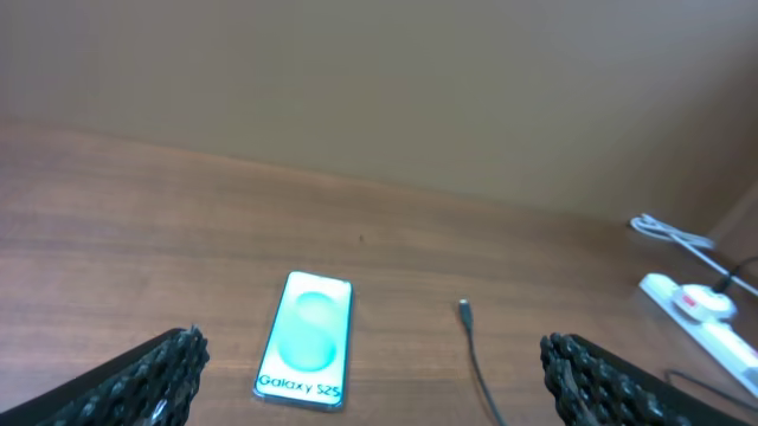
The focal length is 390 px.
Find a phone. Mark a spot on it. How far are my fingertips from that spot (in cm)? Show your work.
Where the fingertips would meet: pixel (376, 349), depth ≈ 9.5 cm
Phone: pixel (301, 379), depth ≈ 30.4 cm
Forward = object depth - fingertip depth = 30.4 - 9.5 = 20.9 cm
Right of the fingertips ≈ -6.2 cm
Down from the fingertips ≈ 9.8 cm
Straight-line distance = √(forward² + right² + down²) = √(20.9² + (-6.2)² + 9.8²) = 23.9 cm
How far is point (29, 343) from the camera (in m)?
0.28
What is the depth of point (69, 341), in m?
0.28
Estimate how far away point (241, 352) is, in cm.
31.8
